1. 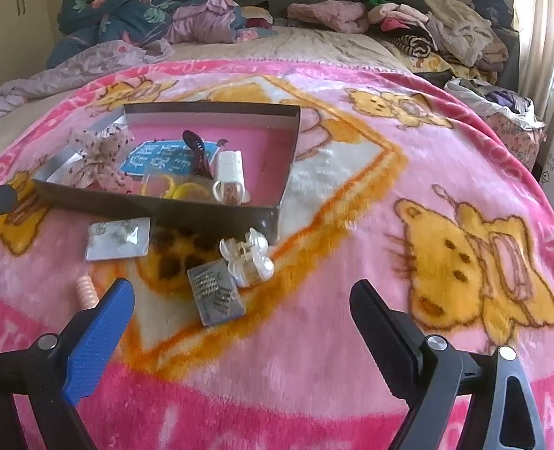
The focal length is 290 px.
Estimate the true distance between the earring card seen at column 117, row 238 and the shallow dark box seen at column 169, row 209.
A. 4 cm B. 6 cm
B

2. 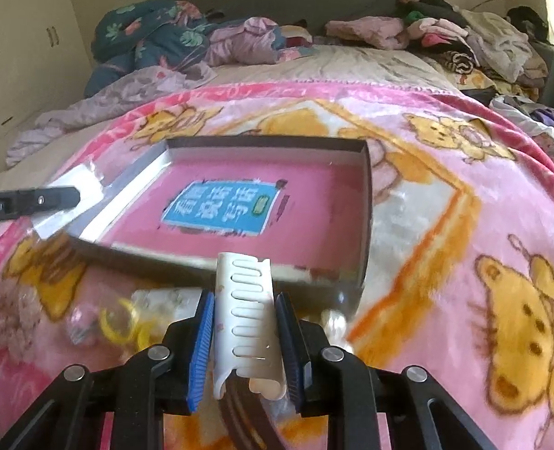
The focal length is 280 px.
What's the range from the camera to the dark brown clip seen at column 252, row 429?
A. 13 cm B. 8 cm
A

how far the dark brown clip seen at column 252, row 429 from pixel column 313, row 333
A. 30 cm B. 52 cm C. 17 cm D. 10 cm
D

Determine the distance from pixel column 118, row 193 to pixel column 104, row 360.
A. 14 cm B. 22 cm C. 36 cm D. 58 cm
B

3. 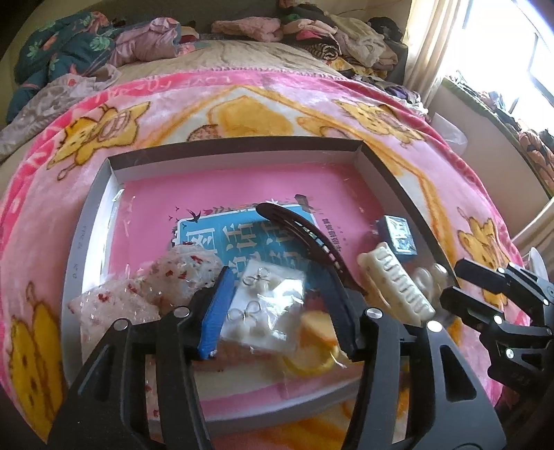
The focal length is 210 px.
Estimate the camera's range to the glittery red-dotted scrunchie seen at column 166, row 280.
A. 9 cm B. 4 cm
A

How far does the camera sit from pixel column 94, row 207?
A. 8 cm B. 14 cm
B

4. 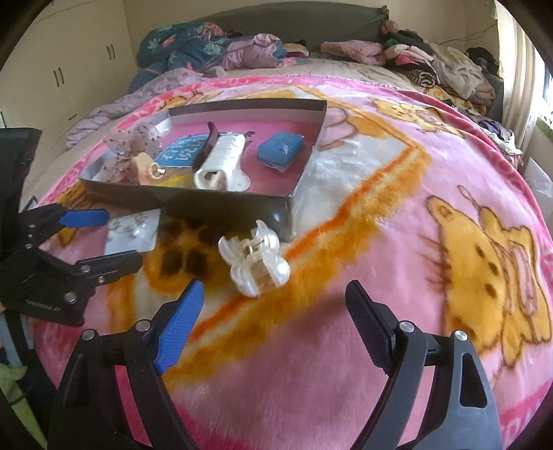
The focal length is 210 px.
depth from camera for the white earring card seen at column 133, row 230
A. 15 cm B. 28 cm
A

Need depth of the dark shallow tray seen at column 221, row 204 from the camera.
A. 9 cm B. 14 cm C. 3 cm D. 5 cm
B

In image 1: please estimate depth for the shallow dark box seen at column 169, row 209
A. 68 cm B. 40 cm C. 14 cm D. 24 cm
D

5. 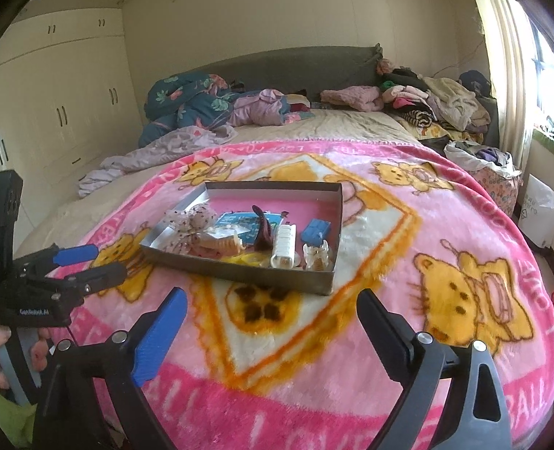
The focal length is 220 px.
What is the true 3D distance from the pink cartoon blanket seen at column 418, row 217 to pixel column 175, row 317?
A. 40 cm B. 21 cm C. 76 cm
A

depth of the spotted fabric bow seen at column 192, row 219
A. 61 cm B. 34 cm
B

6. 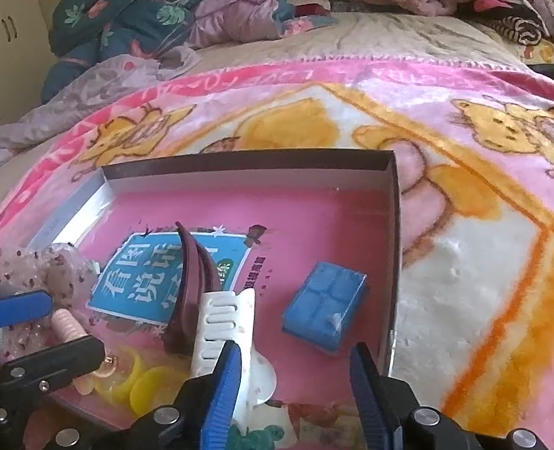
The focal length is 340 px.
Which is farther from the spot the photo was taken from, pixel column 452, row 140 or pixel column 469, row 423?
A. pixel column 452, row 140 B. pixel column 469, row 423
A

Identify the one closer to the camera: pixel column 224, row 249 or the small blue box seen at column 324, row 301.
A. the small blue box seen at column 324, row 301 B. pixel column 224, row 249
A

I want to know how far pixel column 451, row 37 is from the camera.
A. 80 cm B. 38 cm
A

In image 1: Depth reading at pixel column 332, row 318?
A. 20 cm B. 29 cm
A

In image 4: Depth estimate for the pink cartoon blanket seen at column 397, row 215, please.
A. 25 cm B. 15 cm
B

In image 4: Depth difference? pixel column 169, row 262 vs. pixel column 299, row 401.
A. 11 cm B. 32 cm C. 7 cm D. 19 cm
C

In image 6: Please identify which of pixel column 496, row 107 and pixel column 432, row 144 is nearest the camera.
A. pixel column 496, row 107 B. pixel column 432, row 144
B

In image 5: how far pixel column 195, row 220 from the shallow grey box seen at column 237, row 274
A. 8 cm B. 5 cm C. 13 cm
C

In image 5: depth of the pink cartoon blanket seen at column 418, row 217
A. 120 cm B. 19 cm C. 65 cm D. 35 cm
D

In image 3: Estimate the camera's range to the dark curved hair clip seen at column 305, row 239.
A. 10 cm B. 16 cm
B

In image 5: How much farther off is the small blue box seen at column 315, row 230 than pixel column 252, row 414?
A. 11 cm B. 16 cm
B

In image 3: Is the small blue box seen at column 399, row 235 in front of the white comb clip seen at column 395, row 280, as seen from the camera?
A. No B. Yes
A

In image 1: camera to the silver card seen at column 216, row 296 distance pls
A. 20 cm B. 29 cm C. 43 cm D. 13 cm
A

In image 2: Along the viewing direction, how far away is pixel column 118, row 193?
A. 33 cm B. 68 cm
A

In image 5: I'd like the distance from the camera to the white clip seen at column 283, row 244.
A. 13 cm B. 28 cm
B

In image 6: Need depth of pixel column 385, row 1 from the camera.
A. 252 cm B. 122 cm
B

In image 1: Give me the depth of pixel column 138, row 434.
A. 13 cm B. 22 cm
A

